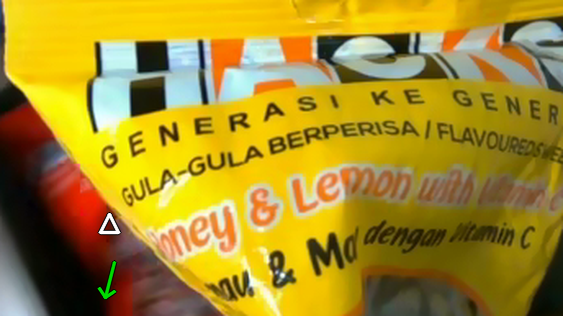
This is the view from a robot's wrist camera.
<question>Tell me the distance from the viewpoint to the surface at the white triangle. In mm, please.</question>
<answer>254 mm</answer>
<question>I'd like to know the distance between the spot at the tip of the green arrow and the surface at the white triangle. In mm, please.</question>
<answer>34 mm</answer>
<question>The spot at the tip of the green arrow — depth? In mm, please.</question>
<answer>250 mm</answer>
